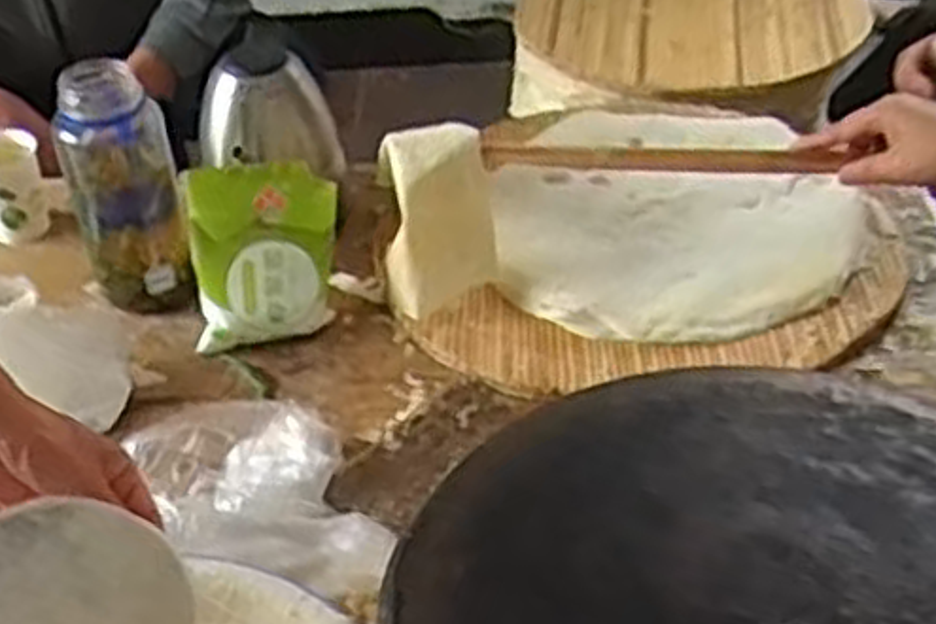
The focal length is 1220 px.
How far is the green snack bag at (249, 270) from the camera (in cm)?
96.8
